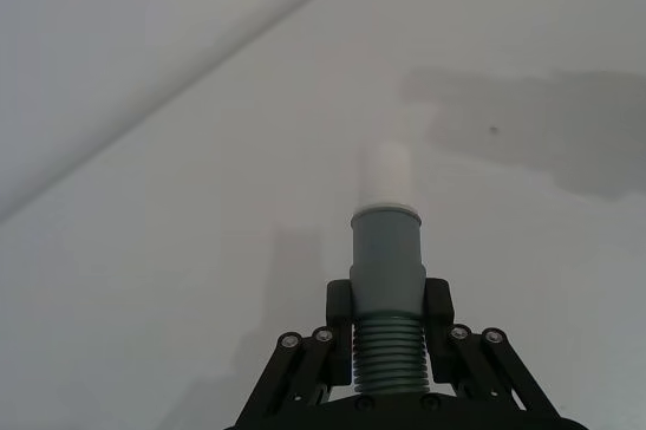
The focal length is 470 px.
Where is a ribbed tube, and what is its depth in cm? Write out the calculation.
Location: (389, 344)
Endpoints: (354, 356), (424, 354)
Size in pixels = √((424 − 354)² + (356 − 354)²) = 70 px
Real size ≈ 2.2 cm
Depth = focal length × real size ÷ size in pixels = 470 × 2.2 ÷ 70 = 14.8 cm
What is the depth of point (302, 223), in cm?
25.6
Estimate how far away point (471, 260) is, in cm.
22.6
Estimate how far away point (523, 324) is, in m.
0.21
